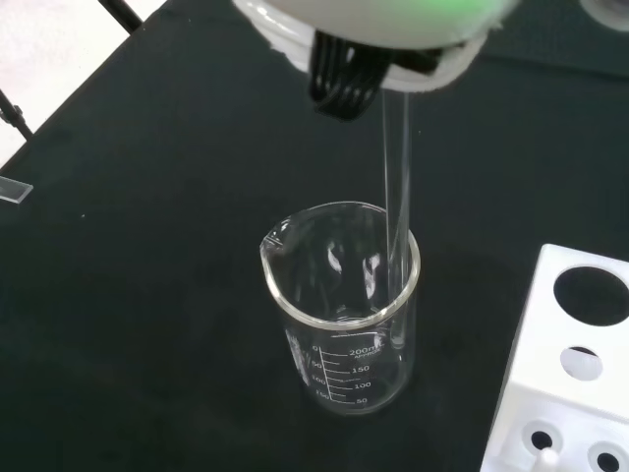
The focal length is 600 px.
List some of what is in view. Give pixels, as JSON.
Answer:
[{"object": "rod", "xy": [395, 226]}]

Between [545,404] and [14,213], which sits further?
[14,213]

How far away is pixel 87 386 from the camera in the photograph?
1.128 ft

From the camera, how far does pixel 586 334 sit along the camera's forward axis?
0.239 meters

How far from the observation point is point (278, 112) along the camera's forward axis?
47.8 cm

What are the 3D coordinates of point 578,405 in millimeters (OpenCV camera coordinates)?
(96, 62, 223)

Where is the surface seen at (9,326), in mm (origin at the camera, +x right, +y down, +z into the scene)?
(-191, 56, 377)

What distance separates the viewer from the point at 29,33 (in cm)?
195.4

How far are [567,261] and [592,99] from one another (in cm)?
23.6

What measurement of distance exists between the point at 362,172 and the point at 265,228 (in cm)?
8.1

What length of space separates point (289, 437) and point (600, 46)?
0.390 meters

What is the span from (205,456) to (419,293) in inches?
5.91

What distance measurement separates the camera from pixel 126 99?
0.509 metres

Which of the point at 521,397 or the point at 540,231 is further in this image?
the point at 540,231

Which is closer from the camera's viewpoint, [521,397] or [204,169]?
[521,397]

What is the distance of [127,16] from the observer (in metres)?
0.605

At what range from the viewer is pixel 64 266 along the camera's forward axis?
402 mm

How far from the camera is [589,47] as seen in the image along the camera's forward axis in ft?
1.588
